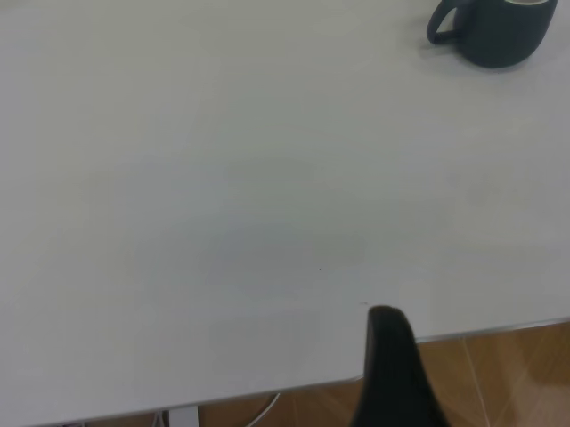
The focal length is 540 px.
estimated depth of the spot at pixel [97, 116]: 55.5 cm
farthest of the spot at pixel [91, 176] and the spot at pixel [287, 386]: The spot at pixel [91, 176]
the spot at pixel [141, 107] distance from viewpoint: 55.9 cm
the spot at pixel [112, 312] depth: 46.8 cm
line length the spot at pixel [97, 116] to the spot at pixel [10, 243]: 15.1 cm
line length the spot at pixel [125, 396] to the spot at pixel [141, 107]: 28.4 cm
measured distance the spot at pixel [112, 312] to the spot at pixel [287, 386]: 16.1 cm
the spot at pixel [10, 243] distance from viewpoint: 49.6 cm
